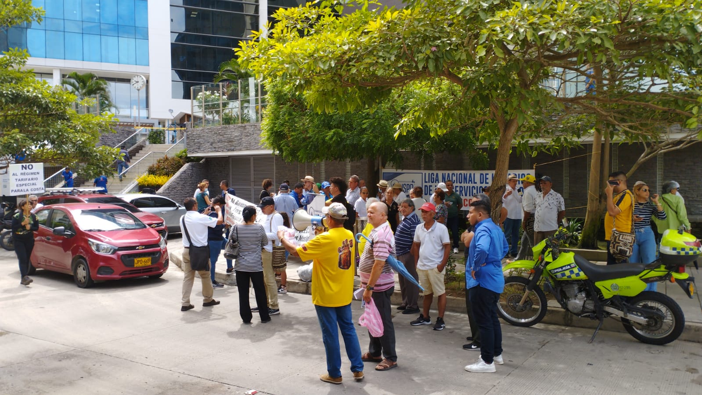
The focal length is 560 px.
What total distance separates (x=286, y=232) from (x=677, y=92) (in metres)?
7.97

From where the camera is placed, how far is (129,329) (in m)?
7.76

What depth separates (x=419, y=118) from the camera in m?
9.55

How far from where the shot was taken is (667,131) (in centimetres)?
1266

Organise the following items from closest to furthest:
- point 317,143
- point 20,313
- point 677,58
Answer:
1. point 677,58
2. point 20,313
3. point 317,143

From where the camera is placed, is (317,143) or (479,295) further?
(317,143)

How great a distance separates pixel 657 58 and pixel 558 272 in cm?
313

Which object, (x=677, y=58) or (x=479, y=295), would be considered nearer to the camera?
(x=479, y=295)

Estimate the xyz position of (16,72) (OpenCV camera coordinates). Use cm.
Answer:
(-1031, -386, 1717)

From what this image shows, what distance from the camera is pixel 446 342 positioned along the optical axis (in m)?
6.93

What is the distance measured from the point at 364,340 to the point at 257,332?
59.1 inches

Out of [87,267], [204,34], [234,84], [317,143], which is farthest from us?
[204,34]

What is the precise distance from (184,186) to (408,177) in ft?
48.9

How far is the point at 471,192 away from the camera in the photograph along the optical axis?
12867mm

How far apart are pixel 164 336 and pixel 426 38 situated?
18.0ft

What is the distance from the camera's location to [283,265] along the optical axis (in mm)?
9453

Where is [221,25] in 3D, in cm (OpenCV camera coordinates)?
(-1169, -1545, 5006)

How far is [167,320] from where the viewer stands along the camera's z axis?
8.23 metres

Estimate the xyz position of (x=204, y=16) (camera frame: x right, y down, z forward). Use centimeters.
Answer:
(-1308, -1609, 4962)

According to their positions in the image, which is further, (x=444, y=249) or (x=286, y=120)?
(x=286, y=120)

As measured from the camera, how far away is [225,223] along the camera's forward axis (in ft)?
39.1

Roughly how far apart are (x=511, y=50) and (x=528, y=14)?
1104 mm

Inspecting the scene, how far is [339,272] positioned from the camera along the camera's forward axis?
215 inches
